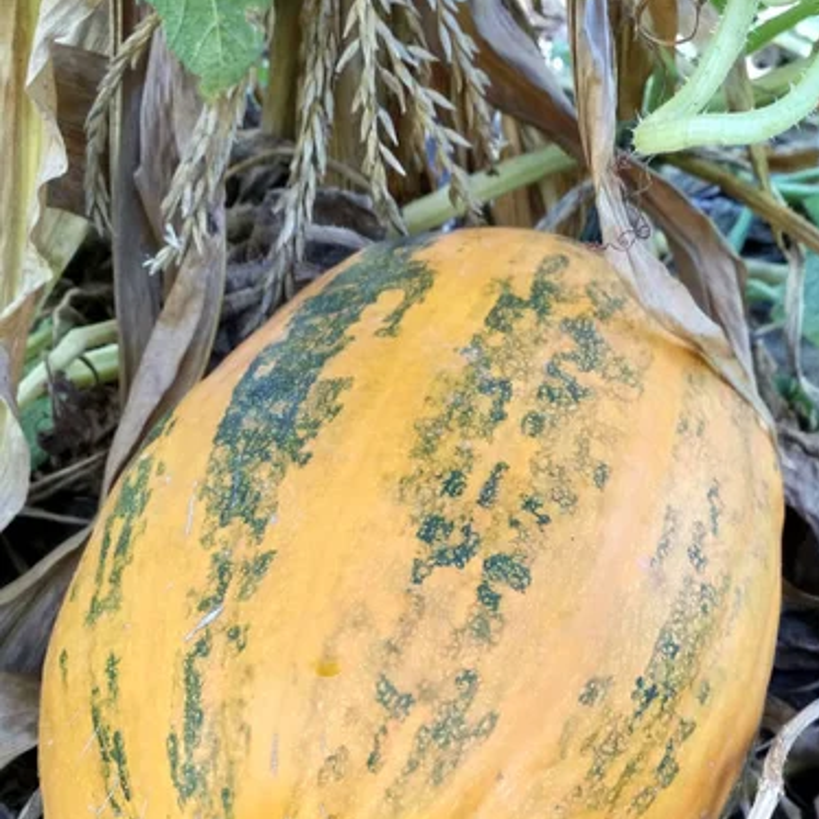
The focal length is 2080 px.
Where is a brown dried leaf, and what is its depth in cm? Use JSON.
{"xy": [139, 290], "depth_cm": 96.6}
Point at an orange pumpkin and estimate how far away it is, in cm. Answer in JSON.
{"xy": [417, 664], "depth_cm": 73.2}
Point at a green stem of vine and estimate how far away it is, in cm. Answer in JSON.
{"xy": [712, 58], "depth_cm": 75.8}
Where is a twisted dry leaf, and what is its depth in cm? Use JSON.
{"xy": [627, 220], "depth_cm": 82.5}
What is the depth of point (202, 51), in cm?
75.6
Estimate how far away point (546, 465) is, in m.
0.762
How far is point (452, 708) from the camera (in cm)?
73.1
